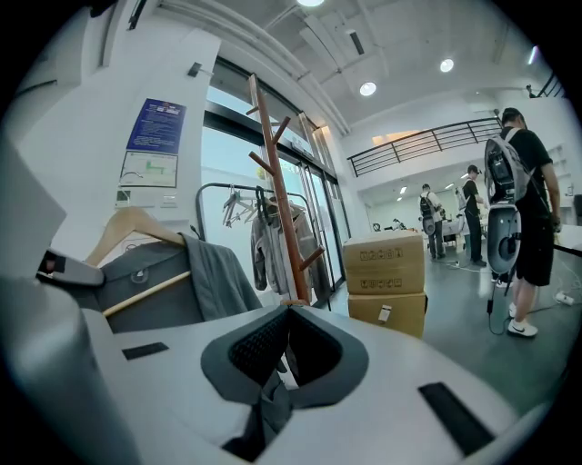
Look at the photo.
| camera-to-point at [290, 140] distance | 204 centimeters |
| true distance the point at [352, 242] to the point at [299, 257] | 39 centimeters |
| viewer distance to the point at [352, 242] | 65 centimeters |
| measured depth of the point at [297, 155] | 218 centimeters |
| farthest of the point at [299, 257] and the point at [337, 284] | the point at [337, 284] |
